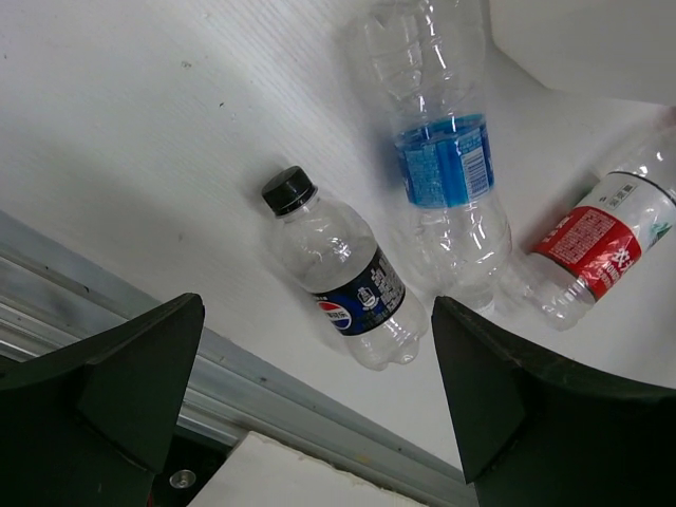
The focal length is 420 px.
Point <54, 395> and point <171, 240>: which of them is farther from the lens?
Point <171, 240>.
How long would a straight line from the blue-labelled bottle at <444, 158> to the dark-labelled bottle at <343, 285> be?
Roughly 9.7 cm.
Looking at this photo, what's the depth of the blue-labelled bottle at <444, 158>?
Roughly 24.3 cm.
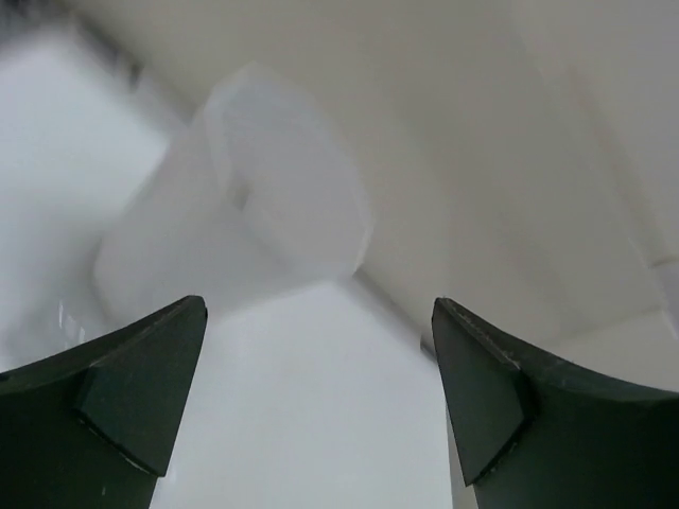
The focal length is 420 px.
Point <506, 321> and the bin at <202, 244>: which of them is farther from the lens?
Point <506, 321>.
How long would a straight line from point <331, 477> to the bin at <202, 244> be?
Roughly 48.3 cm.
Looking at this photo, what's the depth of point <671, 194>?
Roughly 69.2 cm.
